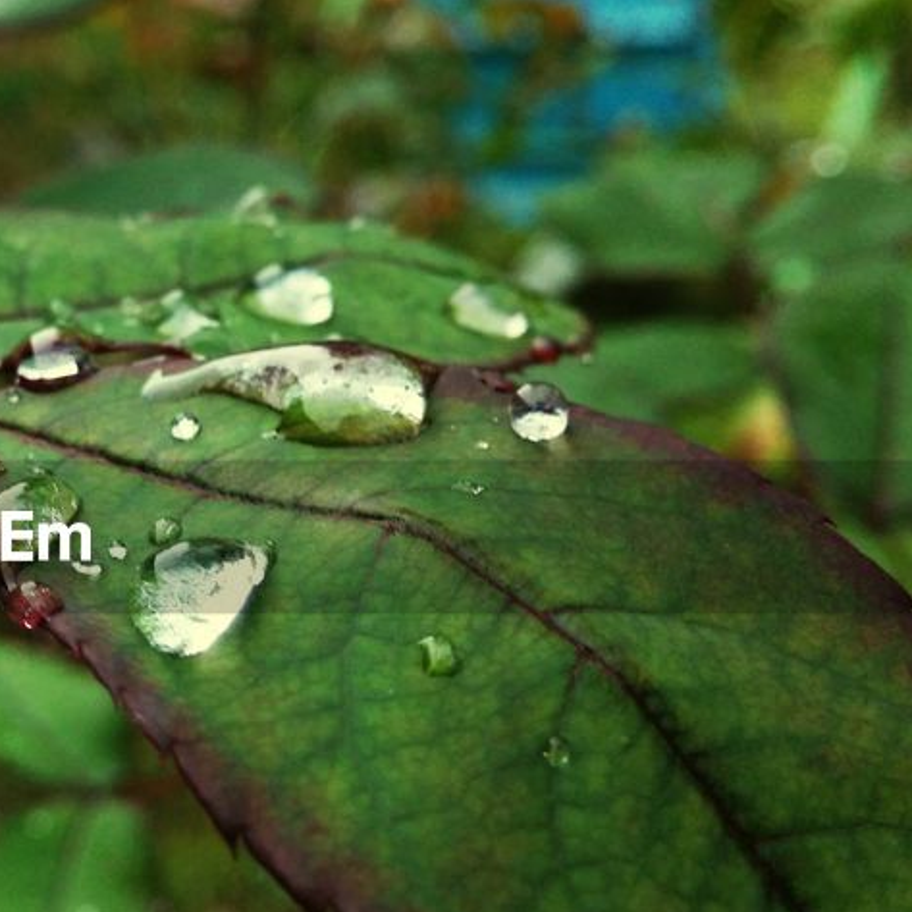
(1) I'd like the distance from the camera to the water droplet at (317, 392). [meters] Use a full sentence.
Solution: From the lens, the water droplet at (317, 392) is about 0.073 meters away.
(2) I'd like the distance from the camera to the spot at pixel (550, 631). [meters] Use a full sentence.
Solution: From the lens, the spot at pixel (550, 631) is about 0.065 meters away.
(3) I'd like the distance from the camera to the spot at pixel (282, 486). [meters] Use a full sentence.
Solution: From the lens, the spot at pixel (282, 486) is about 0.070 meters away.
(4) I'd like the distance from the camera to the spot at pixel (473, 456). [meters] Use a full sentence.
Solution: From the lens, the spot at pixel (473, 456) is about 0.071 meters away.
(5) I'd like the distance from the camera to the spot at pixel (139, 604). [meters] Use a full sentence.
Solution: From the lens, the spot at pixel (139, 604) is about 0.066 meters away.
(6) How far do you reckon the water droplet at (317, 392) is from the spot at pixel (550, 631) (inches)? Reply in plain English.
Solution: Straight-line distance, the water droplet at (317, 392) to the spot at pixel (550, 631): 0.6 inches.
